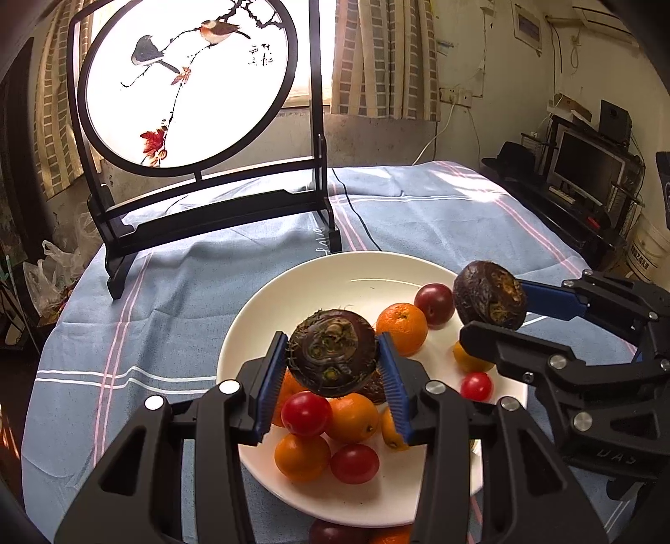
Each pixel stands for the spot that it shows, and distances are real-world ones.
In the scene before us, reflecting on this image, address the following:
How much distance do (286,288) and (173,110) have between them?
268 mm

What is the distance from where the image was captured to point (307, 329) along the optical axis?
112 millimetres

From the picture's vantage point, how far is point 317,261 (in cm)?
26.9

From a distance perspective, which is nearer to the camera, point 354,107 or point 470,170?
point 470,170

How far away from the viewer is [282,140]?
2.981ft

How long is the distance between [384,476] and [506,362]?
0.125 meters

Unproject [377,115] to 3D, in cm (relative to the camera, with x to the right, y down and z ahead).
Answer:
(15.7, -54.0, 73.9)

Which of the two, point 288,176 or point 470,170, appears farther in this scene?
point 470,170

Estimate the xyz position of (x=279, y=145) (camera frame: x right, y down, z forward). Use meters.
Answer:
(-0.206, -0.517, 0.919)

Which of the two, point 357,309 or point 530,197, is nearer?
point 357,309

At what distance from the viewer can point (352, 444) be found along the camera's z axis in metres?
0.140

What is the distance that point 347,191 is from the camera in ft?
1.568

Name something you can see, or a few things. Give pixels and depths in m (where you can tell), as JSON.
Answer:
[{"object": "white plate", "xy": [356, 285], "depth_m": 0.271}, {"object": "black cable", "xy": [366, 231]}, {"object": "orange", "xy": [392, 537]}, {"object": "black-framed round bird screen", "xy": [189, 84], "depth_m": 0.214}, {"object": "dark plum", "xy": [434, 298], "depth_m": 0.220}]

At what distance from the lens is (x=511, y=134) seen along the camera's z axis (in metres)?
0.984

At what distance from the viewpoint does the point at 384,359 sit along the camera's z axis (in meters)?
0.101

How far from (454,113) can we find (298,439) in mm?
1301

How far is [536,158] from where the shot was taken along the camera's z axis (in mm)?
955

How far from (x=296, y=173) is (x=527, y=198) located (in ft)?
3.253
